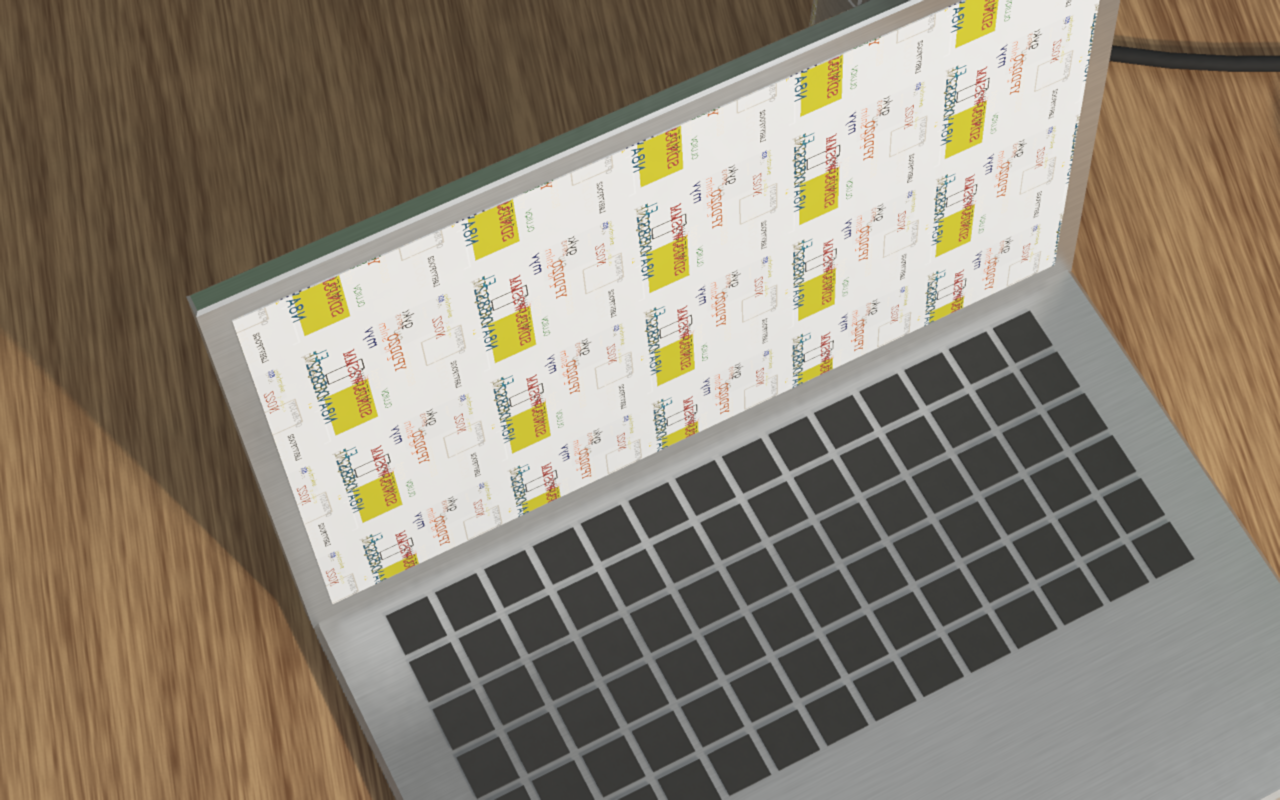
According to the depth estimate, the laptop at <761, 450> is 0.829 m from the camera.
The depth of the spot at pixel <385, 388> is 0.710 m.
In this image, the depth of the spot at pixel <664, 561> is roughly 0.810 m.
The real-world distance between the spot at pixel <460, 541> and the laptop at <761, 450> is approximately 0.114 m.
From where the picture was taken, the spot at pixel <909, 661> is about 0.796 m away.
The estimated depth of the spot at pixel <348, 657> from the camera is 0.794 m.
